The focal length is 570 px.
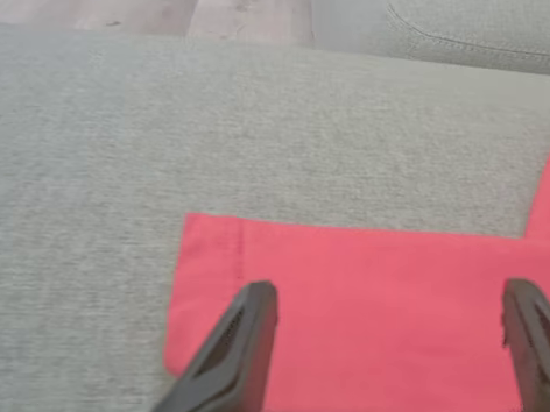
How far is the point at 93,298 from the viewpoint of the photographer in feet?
0.588

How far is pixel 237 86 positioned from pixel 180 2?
1241 mm

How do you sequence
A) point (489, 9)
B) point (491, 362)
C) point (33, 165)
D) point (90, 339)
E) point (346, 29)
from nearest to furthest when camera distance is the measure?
point (491, 362) < point (90, 339) < point (33, 165) < point (489, 9) < point (346, 29)

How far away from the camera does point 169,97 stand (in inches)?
11.22

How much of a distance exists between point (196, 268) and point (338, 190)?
71 millimetres

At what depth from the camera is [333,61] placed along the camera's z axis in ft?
1.132

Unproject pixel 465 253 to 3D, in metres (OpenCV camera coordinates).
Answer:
(0.062, 0.015, 0.178)

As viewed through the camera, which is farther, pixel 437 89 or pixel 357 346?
pixel 437 89

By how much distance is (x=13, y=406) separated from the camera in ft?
0.498

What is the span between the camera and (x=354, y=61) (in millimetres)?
349

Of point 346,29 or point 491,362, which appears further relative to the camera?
point 346,29

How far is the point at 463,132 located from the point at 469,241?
0.104 m

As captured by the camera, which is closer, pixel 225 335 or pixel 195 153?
pixel 225 335

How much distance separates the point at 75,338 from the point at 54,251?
0.123 ft

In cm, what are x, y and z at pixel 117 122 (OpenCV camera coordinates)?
(-6.6, -3.5, 26.2)

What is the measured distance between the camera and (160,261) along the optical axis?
0.630 feet

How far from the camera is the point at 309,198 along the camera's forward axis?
221mm

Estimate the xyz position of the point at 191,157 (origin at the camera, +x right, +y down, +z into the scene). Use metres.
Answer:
(-0.032, -0.019, 0.240)

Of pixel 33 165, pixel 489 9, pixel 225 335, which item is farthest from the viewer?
pixel 489 9

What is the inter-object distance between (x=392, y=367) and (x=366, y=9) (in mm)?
537

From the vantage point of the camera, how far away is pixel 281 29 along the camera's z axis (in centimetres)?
137.0

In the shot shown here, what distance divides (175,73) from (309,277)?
0.172 m

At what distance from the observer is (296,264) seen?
181mm
